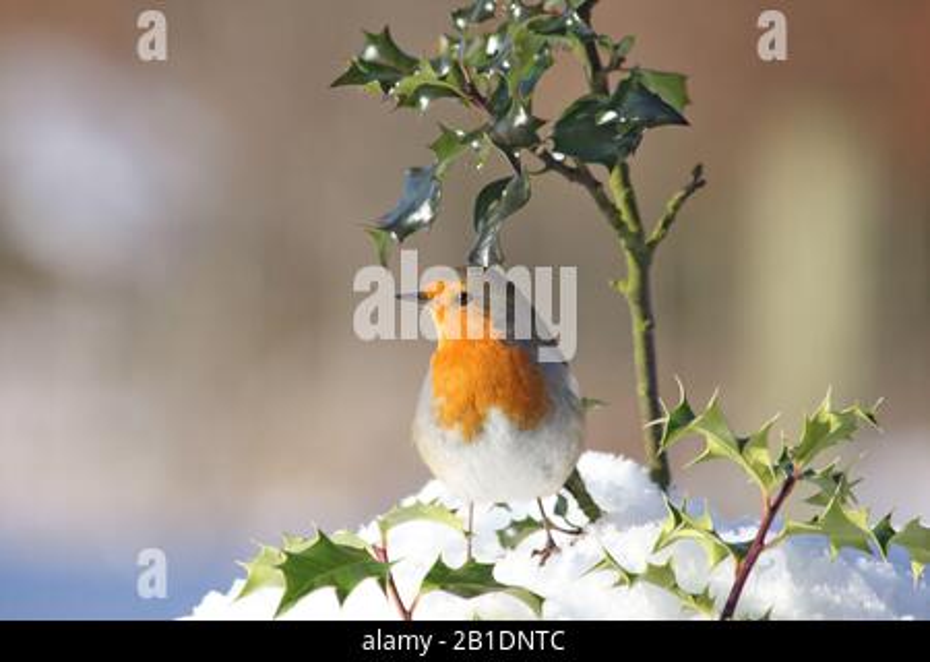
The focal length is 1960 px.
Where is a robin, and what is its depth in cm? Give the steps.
Pixel: (494, 398)
Opposite edges: (466, 278), (542, 561)
Span in the image = sqrt((542 - 466)^2 + (561 - 278)^2) = 293 px
True span: about 12.5 cm
Distance = focal length * true span / span in the image = 1960 * 12.5 / 293 = 83.6 cm
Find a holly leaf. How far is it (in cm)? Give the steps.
Pixel: (658, 580)
Opposite edges: (600, 561), (714, 605)
Span in the image = sqrt((714 - 600)^2 + (605 - 561)^2) = 122 px
True span: about 4.6 cm
Distance = focal length * true span / span in the image = 1960 * 4.6 / 122 = 73.9 cm
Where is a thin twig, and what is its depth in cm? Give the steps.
Pixel: (757, 547)
Opposite edges: (722, 619), (792, 474)
Span in the image = sqrt((792 - 722)^2 + (619 - 474)^2) = 161 px
True span: about 6.0 cm
Distance = focal length * true span / span in the image = 1960 * 6.0 / 161 = 73.0 cm
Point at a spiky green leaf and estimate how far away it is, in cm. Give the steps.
Pixel: (474, 582)
Opposite edges: (426, 574), (540, 596)
Span in the image = sqrt((540 - 426)^2 + (596 - 574)^2) = 116 px
True span: about 4.3 cm
Distance = focal length * true span / span in the image = 1960 * 4.3 / 116 = 72.7 cm
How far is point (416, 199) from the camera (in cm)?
76.2
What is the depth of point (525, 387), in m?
0.83
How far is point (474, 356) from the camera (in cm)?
83.8
